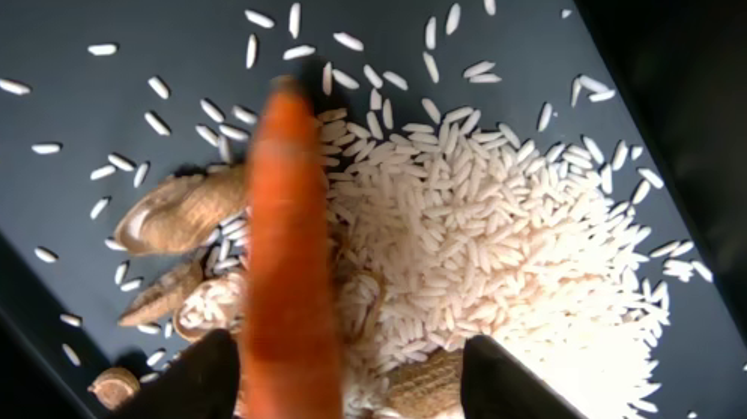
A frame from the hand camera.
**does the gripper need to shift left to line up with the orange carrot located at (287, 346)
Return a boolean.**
true

